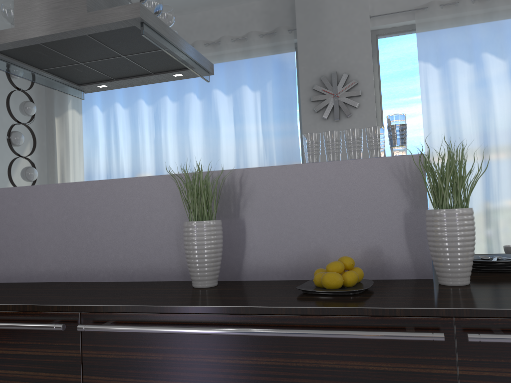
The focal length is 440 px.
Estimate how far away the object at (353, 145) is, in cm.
170.4
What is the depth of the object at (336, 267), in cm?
144.3
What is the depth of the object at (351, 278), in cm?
142.6
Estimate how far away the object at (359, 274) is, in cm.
147.5
